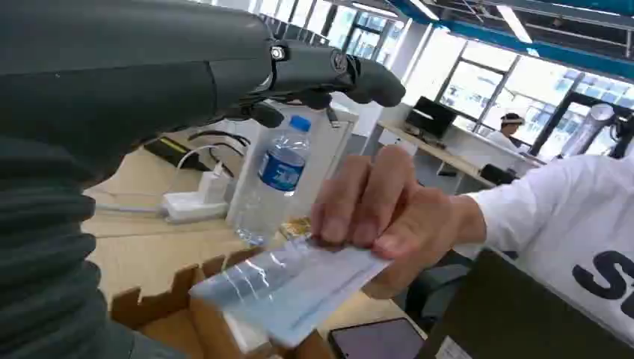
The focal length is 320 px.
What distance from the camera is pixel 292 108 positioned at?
0.486 meters

